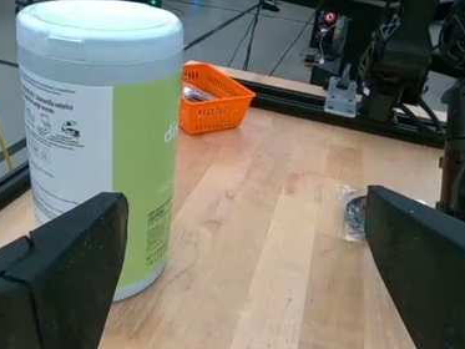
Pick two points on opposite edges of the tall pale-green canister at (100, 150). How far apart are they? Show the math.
True size ≈ 9.9 cm
Edges: (28, 150), (175, 150)
Size in the image = 175 − 28 = 147 px
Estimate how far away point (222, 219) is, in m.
0.42
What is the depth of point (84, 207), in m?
0.09
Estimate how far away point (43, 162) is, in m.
0.27
